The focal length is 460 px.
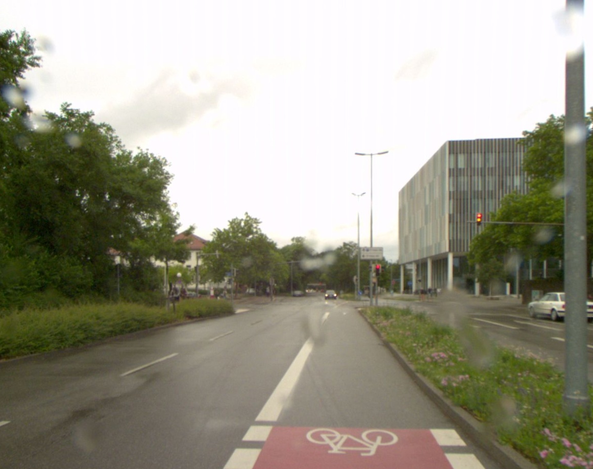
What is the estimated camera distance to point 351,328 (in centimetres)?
1776

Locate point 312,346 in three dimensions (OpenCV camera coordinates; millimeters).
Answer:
(377, 3138, 12698)

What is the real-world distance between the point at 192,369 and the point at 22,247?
17.0 m

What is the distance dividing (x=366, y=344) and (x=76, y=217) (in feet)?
67.8

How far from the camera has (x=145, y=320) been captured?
1637cm

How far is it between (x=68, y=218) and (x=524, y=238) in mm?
31077

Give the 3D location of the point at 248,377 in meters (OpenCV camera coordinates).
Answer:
(-0.95, 2.71, 8.47)

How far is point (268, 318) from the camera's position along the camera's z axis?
83.2ft

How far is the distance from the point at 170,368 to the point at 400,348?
518 centimetres

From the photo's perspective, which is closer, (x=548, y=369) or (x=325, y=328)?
(x=548, y=369)

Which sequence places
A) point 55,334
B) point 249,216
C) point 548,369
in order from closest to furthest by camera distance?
point 548,369 < point 55,334 < point 249,216

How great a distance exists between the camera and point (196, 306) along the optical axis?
23965 millimetres

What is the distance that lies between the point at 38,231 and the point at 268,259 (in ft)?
153

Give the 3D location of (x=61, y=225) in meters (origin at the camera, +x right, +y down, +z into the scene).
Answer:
(-12.32, -0.43, 23.40)

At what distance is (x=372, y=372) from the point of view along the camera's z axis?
8.63 meters

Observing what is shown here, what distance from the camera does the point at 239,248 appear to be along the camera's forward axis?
65.5 meters

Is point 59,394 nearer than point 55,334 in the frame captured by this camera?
Yes

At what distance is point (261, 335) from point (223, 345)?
272 cm

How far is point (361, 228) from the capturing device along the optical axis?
64.5 m

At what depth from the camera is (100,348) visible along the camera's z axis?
42.2 feet

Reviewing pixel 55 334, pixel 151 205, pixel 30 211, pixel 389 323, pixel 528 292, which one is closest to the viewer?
pixel 55 334

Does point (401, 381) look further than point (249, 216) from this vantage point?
No

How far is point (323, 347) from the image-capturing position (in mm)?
12423
